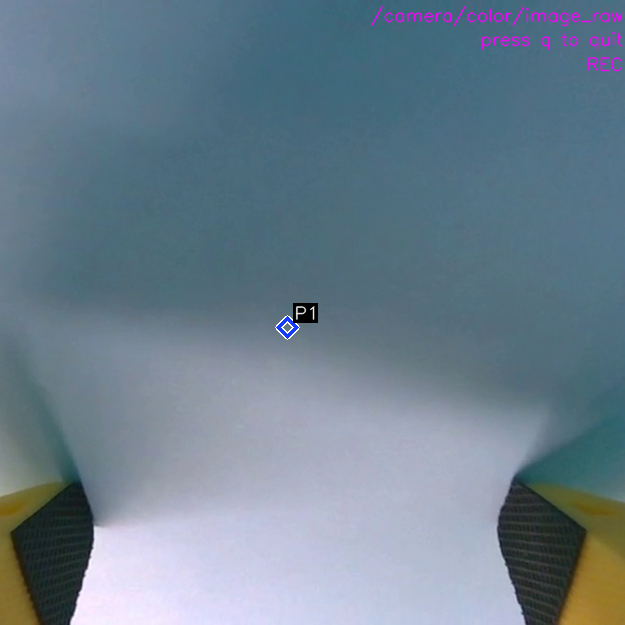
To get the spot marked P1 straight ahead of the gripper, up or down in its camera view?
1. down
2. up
2
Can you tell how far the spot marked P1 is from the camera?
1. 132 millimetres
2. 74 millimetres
2
